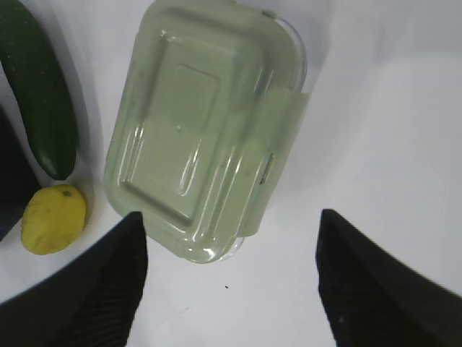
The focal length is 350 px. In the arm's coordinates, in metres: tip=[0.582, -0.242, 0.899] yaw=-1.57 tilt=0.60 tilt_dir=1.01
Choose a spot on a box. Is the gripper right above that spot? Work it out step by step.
Box: pixel (206, 126)
Where the gripper would land: (317, 182)
Error right in the picture ≈ -0.043 m
Error up in the picture ≈ 0.035 m
Picture right, in the arm's axes = (cos(yaw), sin(yaw)) = (cos(-1.57), sin(-1.57)) = (0.001, -1.000)
Picture up, in the arm's axes = (-sin(yaw), cos(yaw)) = (1.000, 0.001)
Move = error right * picture right + error up * picture up = -0.043 * (0.001, -1.000) + 0.035 * (1.000, 0.001) = (0.035, 0.043) m
New position = tip + move = (0.582, -0.242) + (0.035, 0.043) = (0.617, -0.199) m
Distance to move = sqrt(0.035^2 + 0.043^2) = 0.055 m
Lined up (within 0.02 m)? 0.055 >= 0.02, so no
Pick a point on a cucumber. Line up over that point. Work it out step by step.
Cucumber: pixel (40, 108)
Where the gripper would land: (317, 182)
Error right in the picture ≈ -0.218 m
Error up in the picture ≈ 0.047 m
Picture right, in the arm's axes = (cos(yaw), sin(yaw)) = (cos(-1.57), sin(-1.57)) = (0.001, -1.000)
Picture up, in the arm's axes = (-sin(yaw), cos(yaw)) = (1.000, 0.001)
Move = error right * picture right + error up * picture up = -0.218 * (0.001, -1.000) + 0.047 * (1.000, 0.001) = (0.047, 0.218) m
New position = tip + move = (0.582, -0.242) + (0.047, 0.218) = (0.629, -0.024) m
Distance to move = sqrt(0.047^2 + 0.218^2) = 0.223 m
Lined up before moving (within 0.02 m)? 0.223 >= 0.02, so no
